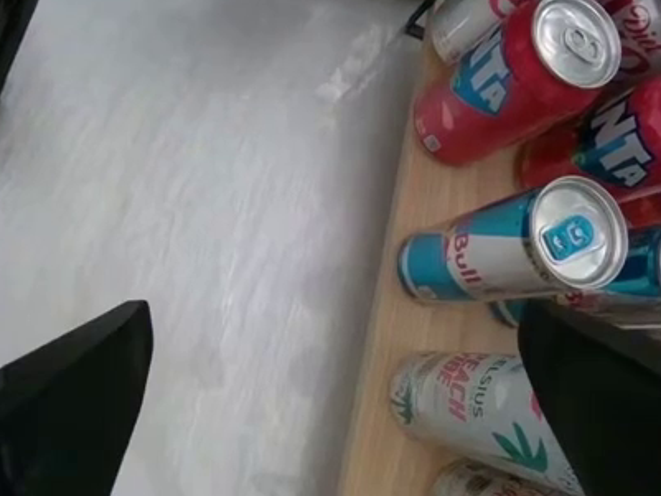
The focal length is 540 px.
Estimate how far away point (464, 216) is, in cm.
29.3
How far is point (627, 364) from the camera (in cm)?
8.2
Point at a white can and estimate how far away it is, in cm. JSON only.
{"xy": [465, 407], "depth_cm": 26.1}
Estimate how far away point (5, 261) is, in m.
0.333
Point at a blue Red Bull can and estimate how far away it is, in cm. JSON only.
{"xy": [536, 246], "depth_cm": 23.1}
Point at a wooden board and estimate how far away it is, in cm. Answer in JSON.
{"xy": [393, 462], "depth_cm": 33.0}
